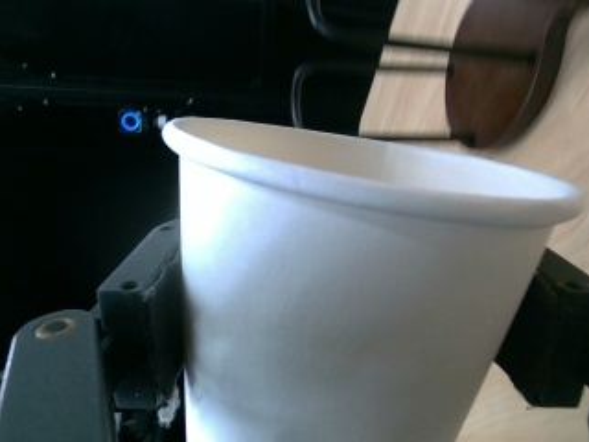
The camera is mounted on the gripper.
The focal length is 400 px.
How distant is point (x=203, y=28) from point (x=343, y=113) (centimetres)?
about 54.2 centimetres

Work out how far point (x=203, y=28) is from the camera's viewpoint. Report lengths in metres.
about 1.274 metres

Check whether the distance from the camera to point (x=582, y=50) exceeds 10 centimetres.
yes

